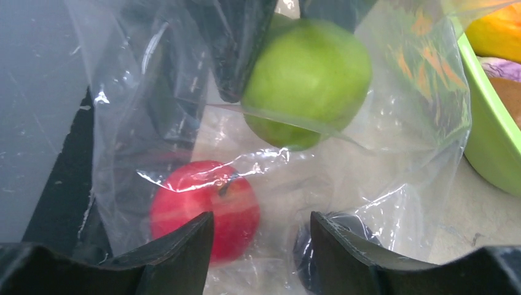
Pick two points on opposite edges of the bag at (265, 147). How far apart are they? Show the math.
Real size ~ 33.6 cm
Edge pixels: (94, 147), (464, 147)
Size in pixels = 464 - 94 = 370 px
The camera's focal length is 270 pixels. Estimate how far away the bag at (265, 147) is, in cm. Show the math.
Distance from the camera = focal length * real size / size in pixels = 270 * 33.6 / 370 = 24.5 cm
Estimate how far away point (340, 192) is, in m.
0.231
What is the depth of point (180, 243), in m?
0.092
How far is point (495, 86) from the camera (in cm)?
20.1
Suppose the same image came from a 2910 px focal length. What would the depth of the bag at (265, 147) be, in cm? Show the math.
Distance from the camera = focal length * real size / size in pixels = 2910 * 33.6 / 370 = 264.3 cm
